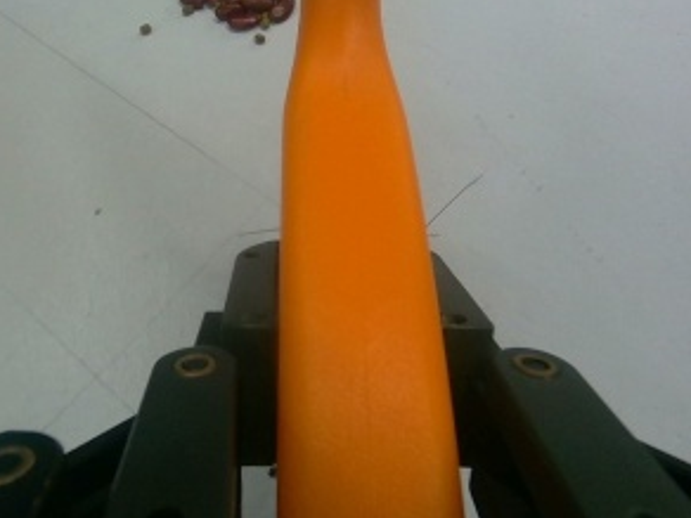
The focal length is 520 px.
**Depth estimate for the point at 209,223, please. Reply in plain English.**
The depth at the point at 209,223 is 19.8 cm.

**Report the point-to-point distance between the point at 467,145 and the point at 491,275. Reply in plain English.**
A string stretched from the point at 467,145 to the point at 491,275 would measure 5.9 cm.

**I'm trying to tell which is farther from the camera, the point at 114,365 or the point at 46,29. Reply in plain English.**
Between the point at 114,365 and the point at 46,29, the greater distance from the camera belongs to the point at 46,29.

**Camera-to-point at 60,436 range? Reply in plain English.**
In camera coordinates, the point at 60,436 has a depth of 16.1 cm.

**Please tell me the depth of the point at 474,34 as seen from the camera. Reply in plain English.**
The distance between the lens and the point at 474,34 is 25.1 cm.

